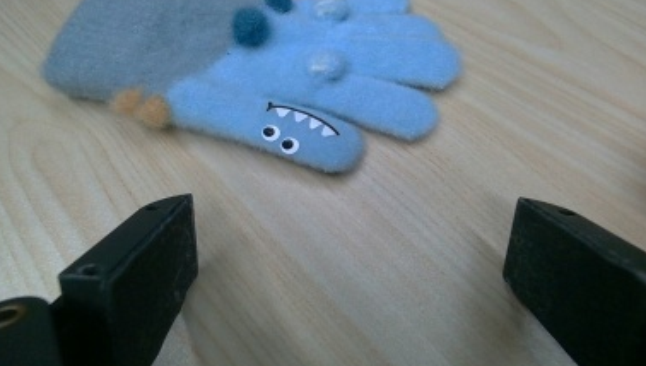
By my estimate, the point at (354, 207) is 0.111 m from the camera.
The camera is separated from the point at (192, 238) by 0.083 m.
Between the point at (506, 4) and the point at (364, 52), the greater distance from the camera belongs to the point at (506, 4).
